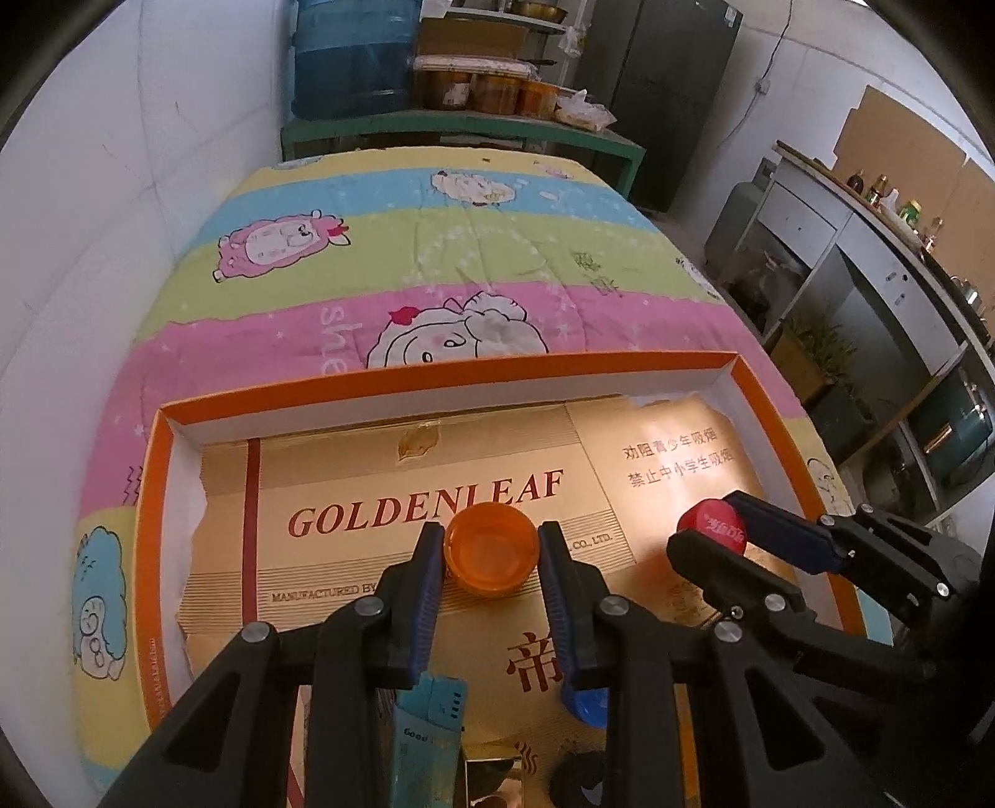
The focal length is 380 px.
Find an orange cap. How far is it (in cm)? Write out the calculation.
Position in the image: (490, 549)
Edges: (491, 501), (491, 598)
Apparent size = 598 - 501 = 97 px
Physical size ~ 3.2 cm
Depth = focal length * physical size / apparent size = 380 * 3.2 / 97 = 12.5 cm
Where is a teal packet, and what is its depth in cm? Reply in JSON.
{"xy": [433, 715], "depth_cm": 9.1}
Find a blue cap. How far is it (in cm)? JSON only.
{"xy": [586, 705], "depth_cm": 9.9}
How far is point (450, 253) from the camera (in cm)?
25.2
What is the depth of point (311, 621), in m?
0.110
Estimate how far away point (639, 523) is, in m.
0.152
